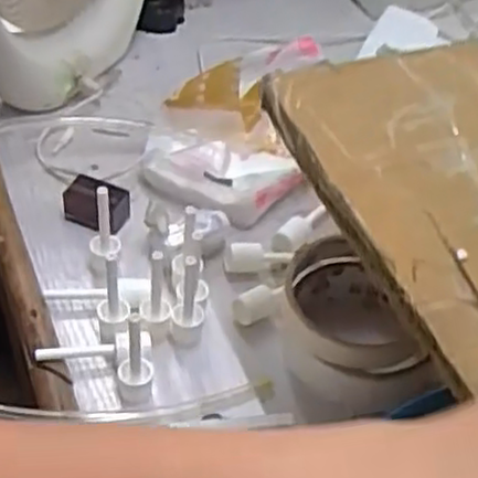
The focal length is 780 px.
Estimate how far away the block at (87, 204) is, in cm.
51.7
